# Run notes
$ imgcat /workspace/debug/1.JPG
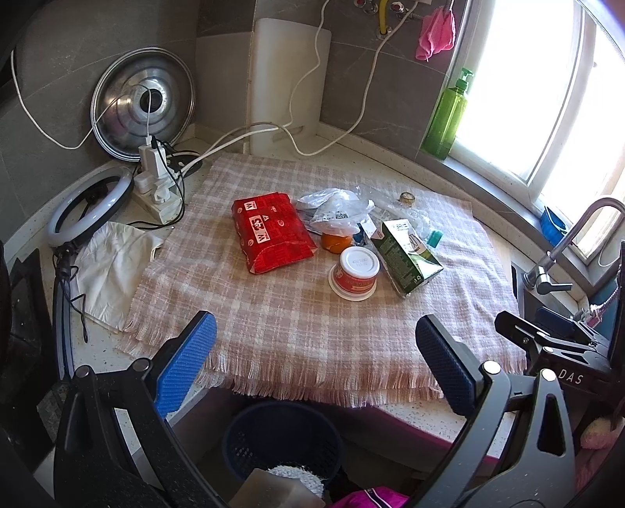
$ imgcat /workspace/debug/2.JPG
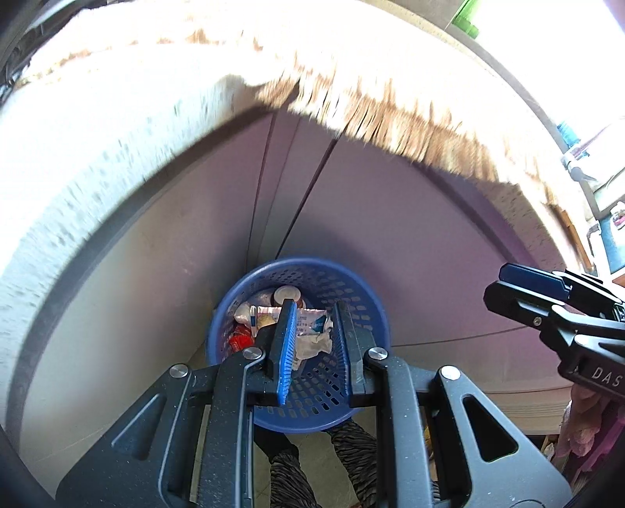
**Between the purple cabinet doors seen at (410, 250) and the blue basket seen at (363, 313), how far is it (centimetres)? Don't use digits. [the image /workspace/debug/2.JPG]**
thirteen centimetres

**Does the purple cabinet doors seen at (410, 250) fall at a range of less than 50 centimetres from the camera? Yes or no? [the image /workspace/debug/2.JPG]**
yes

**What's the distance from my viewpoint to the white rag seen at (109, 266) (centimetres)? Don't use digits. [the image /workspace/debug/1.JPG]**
twenty-eight centimetres

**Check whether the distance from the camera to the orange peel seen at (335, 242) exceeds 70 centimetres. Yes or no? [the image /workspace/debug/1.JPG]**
no

